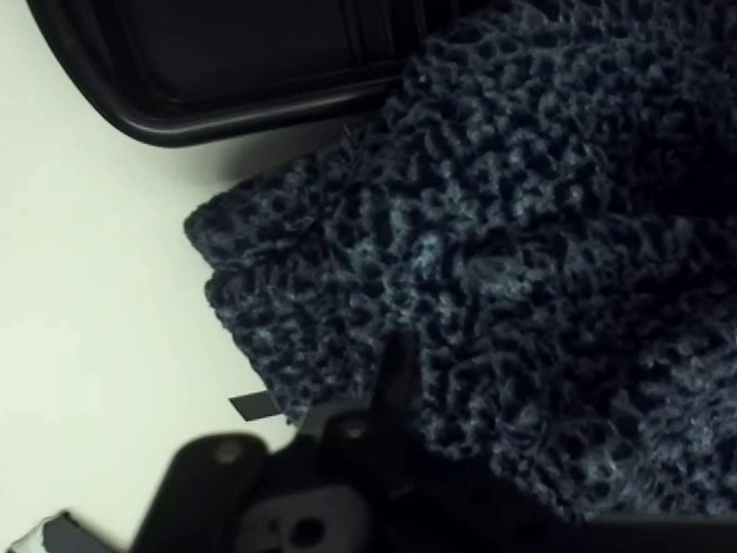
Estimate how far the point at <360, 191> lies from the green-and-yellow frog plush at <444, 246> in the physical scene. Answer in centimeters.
I can't find the green-and-yellow frog plush in this picture.
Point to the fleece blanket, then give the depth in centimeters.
<587, 252>, 26.2 cm
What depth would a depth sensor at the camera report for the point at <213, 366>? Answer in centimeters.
43.4 cm
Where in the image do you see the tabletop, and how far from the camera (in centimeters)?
<35, 281>, 41.8 cm
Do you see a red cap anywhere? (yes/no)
no
